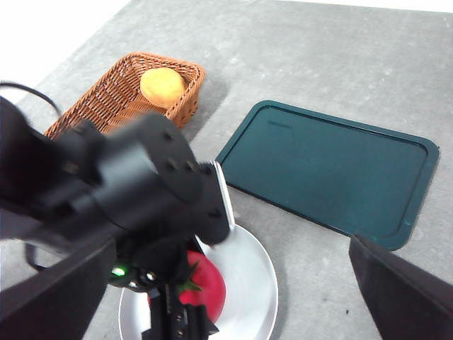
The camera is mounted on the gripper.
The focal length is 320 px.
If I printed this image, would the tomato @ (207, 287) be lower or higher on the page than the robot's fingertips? The tomato @ (207, 287) is lower in the image.
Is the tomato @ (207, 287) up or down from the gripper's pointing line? Shift down.
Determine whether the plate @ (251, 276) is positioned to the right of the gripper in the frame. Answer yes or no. Yes.
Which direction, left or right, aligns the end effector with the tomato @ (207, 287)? The answer is left.
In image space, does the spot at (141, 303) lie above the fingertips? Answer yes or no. No.
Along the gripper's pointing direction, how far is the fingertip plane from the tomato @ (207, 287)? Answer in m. It's 0.147 metres.
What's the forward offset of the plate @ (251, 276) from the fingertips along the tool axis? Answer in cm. It's 19.1 centimetres.
